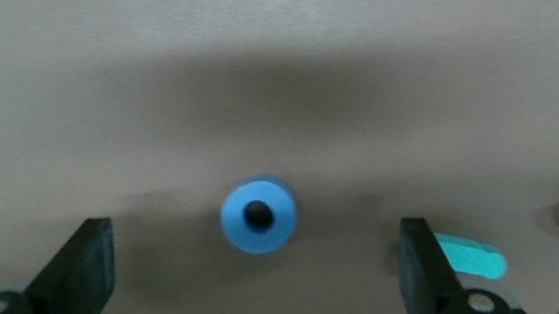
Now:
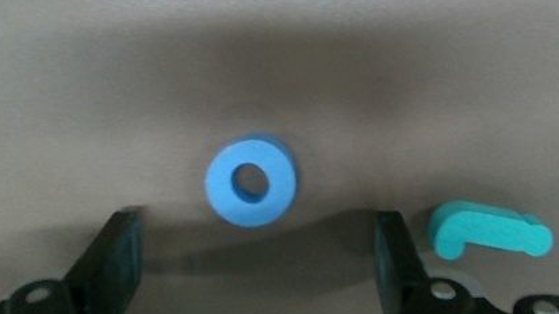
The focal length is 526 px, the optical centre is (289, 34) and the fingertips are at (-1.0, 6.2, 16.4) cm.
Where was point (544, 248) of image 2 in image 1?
[499, 272]
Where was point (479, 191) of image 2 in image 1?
[447, 224]
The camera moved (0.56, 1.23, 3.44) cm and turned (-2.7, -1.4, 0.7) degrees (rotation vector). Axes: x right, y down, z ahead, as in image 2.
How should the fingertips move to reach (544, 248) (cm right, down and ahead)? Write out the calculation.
In image 1: (499, 272)
Lens distortion: small
Corrected for the turn = (499, 272) rotated by (2.7, 1.4, -0.7) degrees = (512, 242)
Disparity in x = 512 - 544 = -32 px
Pixels from centre = 512 - 289 = 223 px
Depth = (focal length * move right - pixels from centre * move ahead) / disparity = (526 * 0.56 - 223 * 3.44) / (-32) = (294.56 - 767.12) / (-32) = -472.56 / (-32) = 14.8 cm
Right of the camera = (x - centre x) * depth / focal length = (544 - 289) * 14.8 / 526 = 7.2 cm
Down from the camera = (y - centre y) * depth / focal length = (248 - 34) * 14.8 / 526 = 6.0 cm
From the fingertips = (right, down, depth) - fingertips = (7.2, 6.0, 14.8) - (-1.0, 6.2, 16.4) = (8.2, -0.2, -1.6) cm
Between the fingers? no
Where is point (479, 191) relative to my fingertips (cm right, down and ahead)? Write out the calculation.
In image 1: (447, 224)
Lens distortion: small
Corrected for the turn = (447, 224) rotated by (2.7, 1.4, -0.7) degrees = (461, 196)
Disparity in x = 461 - 479 = -18 px
Pixels from centre = 461 - 289 = 172 px
Depth = (focal length * move right - pixels from centre * move ahead) / disparity = (526 * 0.56 - 172 * 3.44) / (-18) = (294.56 - 591.68) / (-18) = -297.12 / (-18) = 16.5 cm
Right of the camera = (x - centre x) * depth / focal length = (479 - 289) * 16.5 / 526 = 6.0 cm
Down from the camera = (y - centre y) * depth / focal length = (191 - 34) * 16.5 / 526 = 4.9 cm
From the fingertips = (right, down, depth) - fingertips = (6.0, 4.9, 16.5) - (-1.0, 6.2, 16.4) = (7.0, -1.3, 0.1) cm
Between the fingers? no
